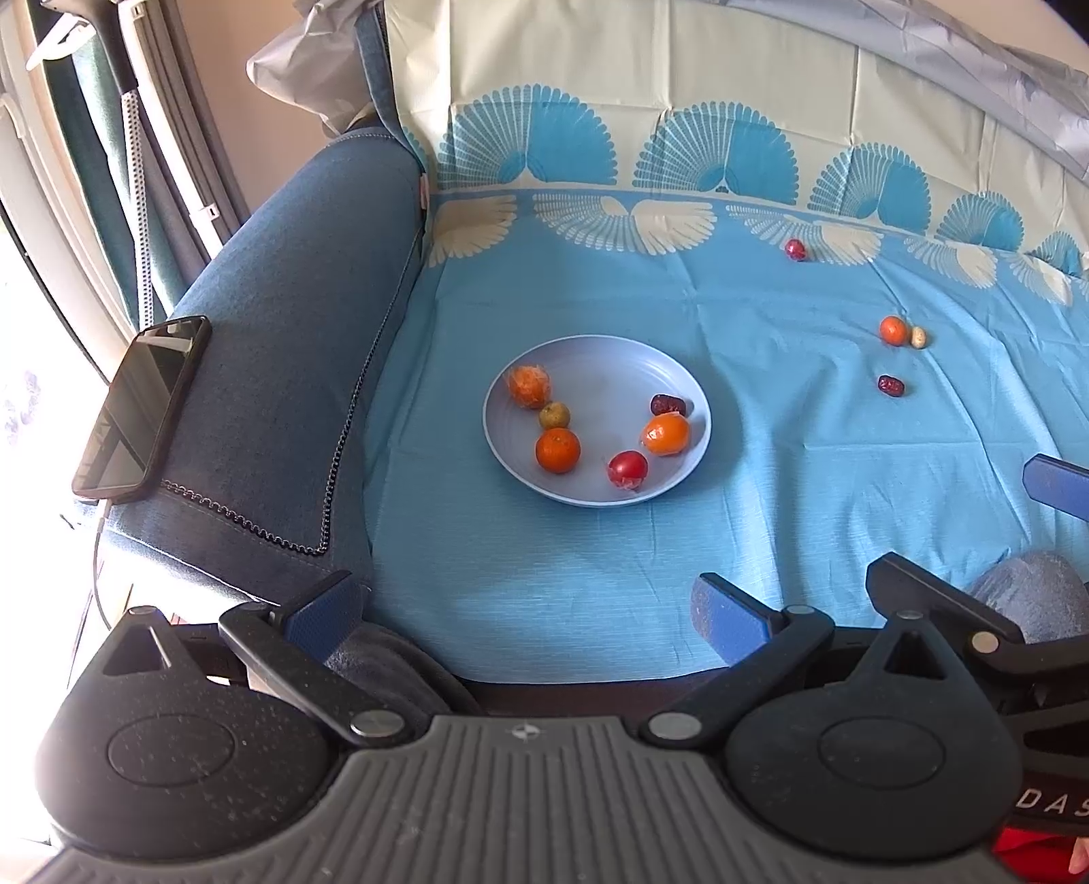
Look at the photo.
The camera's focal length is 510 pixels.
[request] Suppose the image is rotated so its right edge becomes the top edge. Would the black phone be above or below the small red fruit at [629, 468]?
[reply] Below
[request] Would shifting the black phone a little to the right in the picture bring it closer to the small red fruit at [629, 468] there?
[reply] Yes
